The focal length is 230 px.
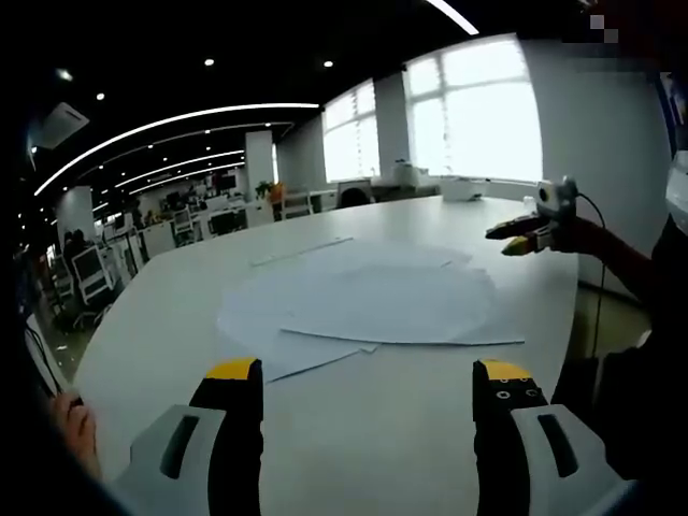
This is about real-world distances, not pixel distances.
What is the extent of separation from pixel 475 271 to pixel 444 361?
0.24 meters

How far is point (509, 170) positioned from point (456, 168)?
74.5 centimetres

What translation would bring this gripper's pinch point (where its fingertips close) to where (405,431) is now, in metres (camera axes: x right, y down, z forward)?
(0.038, 0.068, 0.002)

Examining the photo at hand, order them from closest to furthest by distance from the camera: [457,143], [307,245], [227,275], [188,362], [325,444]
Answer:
1. [325,444]
2. [188,362]
3. [227,275]
4. [307,245]
5. [457,143]

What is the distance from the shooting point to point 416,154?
2.98 m

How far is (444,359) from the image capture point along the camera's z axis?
0.19m

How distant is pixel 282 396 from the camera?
0.531ft

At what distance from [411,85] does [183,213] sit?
4.87m

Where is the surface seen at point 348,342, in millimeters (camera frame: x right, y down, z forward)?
(-8, 82, 231)

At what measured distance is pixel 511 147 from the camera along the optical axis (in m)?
1.82

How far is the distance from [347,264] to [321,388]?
29.2cm

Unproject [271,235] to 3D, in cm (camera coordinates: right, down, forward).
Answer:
(-30.2, -10.3, 76.6)

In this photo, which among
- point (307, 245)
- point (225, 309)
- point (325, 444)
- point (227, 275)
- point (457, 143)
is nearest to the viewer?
point (325, 444)

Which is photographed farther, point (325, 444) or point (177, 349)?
point (177, 349)

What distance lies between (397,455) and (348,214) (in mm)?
1009

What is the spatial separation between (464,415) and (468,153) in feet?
9.72

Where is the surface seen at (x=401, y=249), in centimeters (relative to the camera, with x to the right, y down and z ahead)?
(10.4, -3.4, 50.9)

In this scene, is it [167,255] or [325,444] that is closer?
[325,444]

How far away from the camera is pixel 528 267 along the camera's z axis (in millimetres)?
351

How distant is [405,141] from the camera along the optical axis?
117.23 inches

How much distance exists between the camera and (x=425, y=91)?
8.025 ft

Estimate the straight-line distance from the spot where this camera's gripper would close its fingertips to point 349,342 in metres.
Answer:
0.11

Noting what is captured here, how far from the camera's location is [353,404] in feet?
0.51

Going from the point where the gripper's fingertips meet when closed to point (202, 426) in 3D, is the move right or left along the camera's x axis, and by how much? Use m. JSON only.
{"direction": "left", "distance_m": 0.047}

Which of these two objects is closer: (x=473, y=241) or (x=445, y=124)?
(x=473, y=241)

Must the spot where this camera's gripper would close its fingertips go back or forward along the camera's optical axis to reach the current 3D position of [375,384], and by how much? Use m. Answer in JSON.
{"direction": "forward", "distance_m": 0.050}

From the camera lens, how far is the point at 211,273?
454 mm
